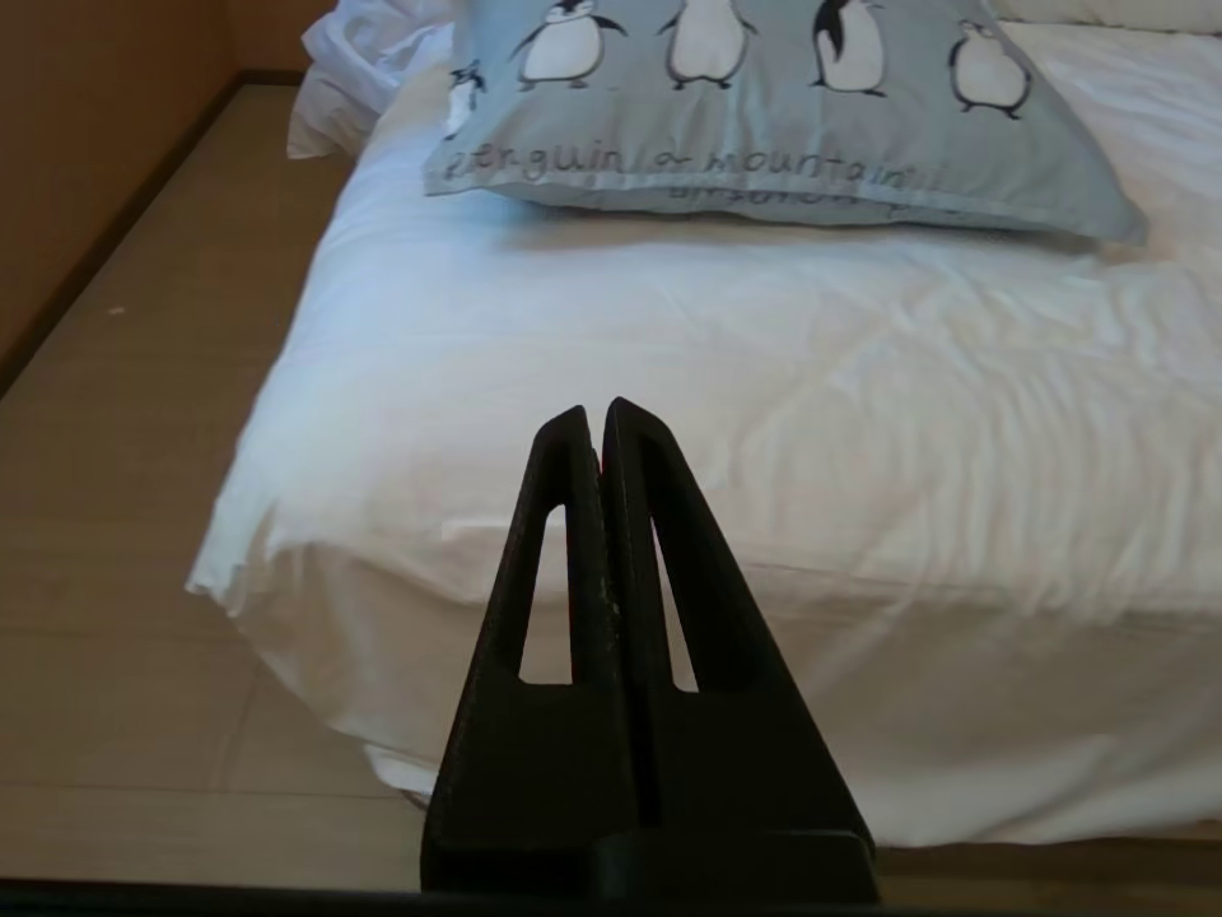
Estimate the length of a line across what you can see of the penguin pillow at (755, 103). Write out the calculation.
Real span ≈ 51.7 cm
Edge pixels: (452, 86), (1080, 122)
Span in pixels = √((1080 - 452)² + (122 - 86)²) = 629 px
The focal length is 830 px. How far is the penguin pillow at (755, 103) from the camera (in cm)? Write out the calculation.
Distance = focal length × real span / span in pixels = 830 × 51.7 / 629 = 68.2 cm
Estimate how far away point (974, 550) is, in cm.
48.4
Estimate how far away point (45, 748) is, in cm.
96.0
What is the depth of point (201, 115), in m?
2.20
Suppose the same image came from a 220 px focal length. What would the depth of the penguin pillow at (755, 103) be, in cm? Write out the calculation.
Distance = focal length × real span / span in pixels = 220 × 51.7 / 629 = 18.1 cm
